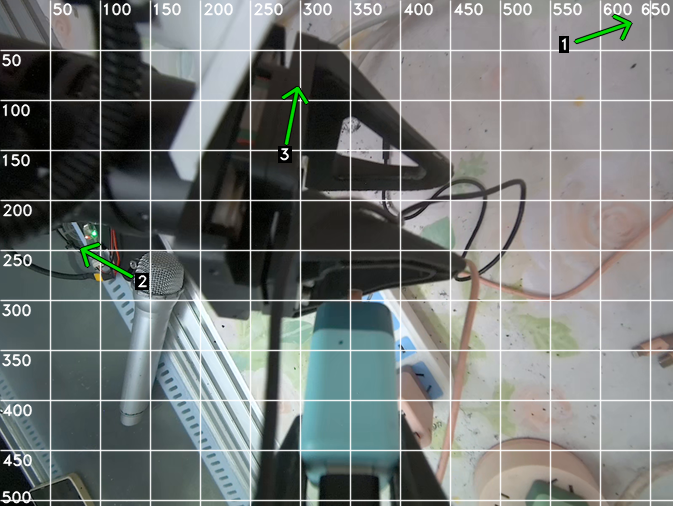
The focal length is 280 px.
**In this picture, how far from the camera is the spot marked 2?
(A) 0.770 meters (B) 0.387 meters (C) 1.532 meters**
B

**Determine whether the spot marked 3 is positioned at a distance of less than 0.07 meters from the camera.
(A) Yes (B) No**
B

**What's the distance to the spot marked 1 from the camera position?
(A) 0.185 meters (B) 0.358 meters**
A

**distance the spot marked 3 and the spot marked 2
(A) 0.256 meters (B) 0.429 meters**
B

